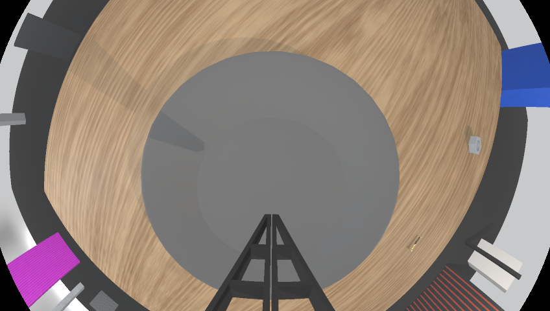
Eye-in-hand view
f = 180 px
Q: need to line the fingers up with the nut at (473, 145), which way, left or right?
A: Right.
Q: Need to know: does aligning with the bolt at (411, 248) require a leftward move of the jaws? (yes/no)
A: No.
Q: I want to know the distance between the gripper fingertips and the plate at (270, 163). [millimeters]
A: ~49 mm.
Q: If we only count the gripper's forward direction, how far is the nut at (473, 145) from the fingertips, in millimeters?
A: ~51 mm.
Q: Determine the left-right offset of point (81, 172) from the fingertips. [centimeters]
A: 25.3 cm to the left.
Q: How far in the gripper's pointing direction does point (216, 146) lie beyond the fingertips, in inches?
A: ~1.7 in.
